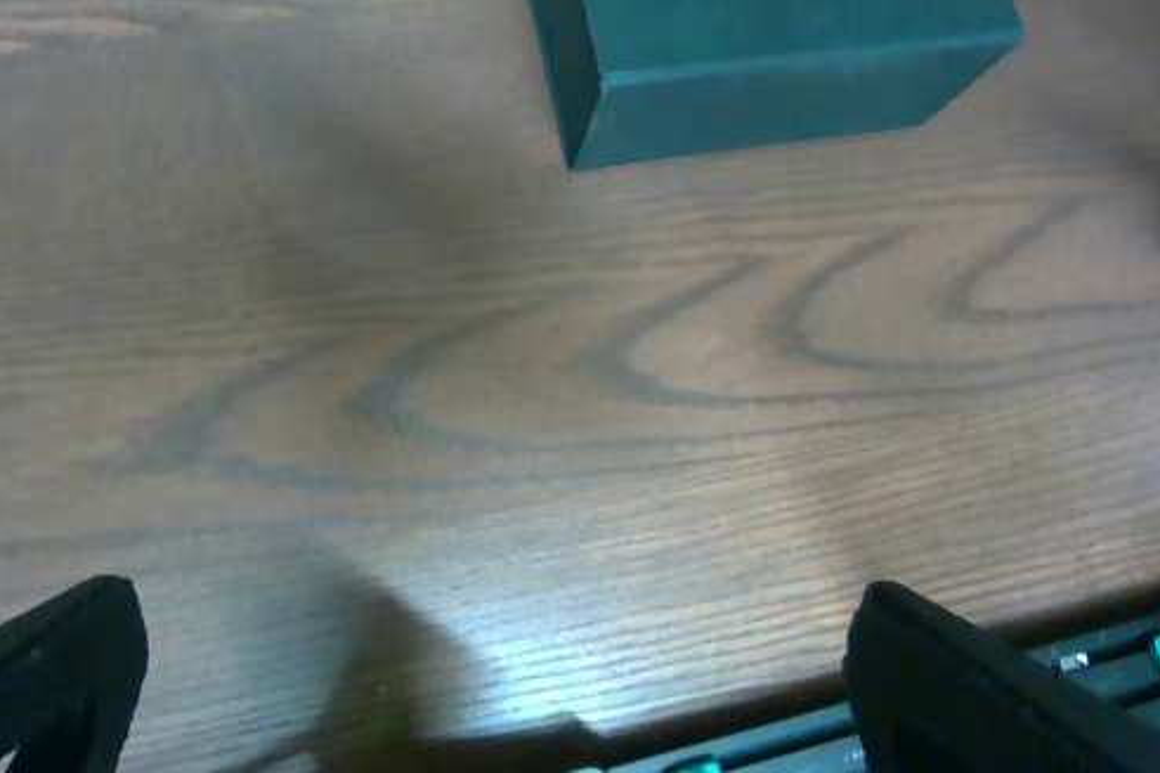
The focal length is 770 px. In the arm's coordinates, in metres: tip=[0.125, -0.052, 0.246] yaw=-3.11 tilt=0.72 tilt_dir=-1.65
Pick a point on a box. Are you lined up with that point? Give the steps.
Box: at (738, 31)
Going straight down, the gripper lands at: (426, 571)
Gap right in the image: about 0.123 m
Gap up in the image: about 0.226 m
Image right, in the arm's axes = (cos(yaw), sin(yaw)) = (cos(-3.11), sin(-3.11)) = (-1.000, -0.032)
Image up, in the arm's axes = (-sin(yaw), cos(yaw)) = (0.032, -1.000)
Move = gap right * image right + gap up * image up = 0.123 * (-1.000, -0.032) + 0.226 * (0.032, -1.000) = (-0.116, -0.230) m
New position = tip + move = (0.125, -0.052) + (-0.116, -0.230) = (0.009, -0.282) m
Distance to move = sqrt((-0.116)^2 + (-0.230)^2) = 0.258 m
Lined up (within 0.02 m)? 0.258 >= 0.02, so no
